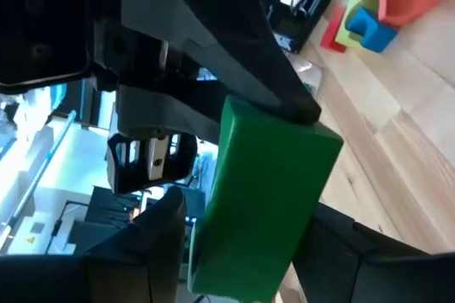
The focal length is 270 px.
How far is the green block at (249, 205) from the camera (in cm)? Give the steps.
Physical size ≈ 2.9 cm
Edges: (211, 194), (306, 223)
Size in pixels = √((306 − 211)² + (223 − 194)²) = 99 px
Distance = focal length × physical size ÷ size in pixels = 270 × 2.9 ÷ 99 = 7.9 cm
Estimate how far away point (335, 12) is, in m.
0.418
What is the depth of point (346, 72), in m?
0.407
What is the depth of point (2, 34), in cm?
10.4
